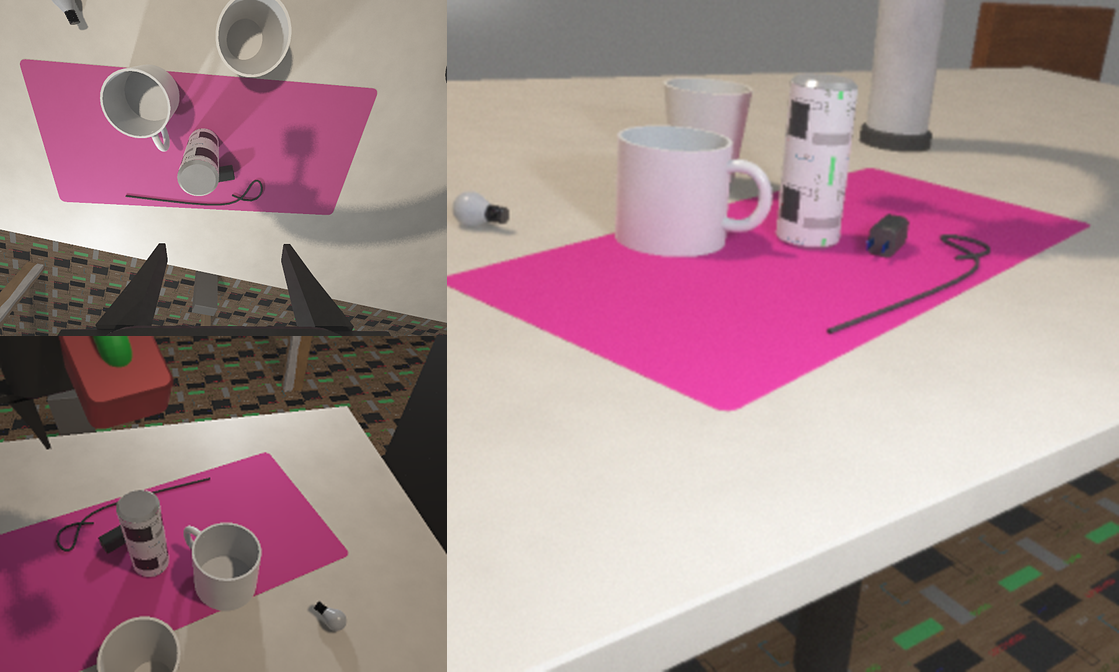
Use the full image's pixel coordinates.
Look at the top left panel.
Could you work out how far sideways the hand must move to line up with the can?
Left 3 cm.
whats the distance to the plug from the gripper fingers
27 cm.
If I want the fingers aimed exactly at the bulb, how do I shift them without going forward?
Left 20 cm and up 17 cm.
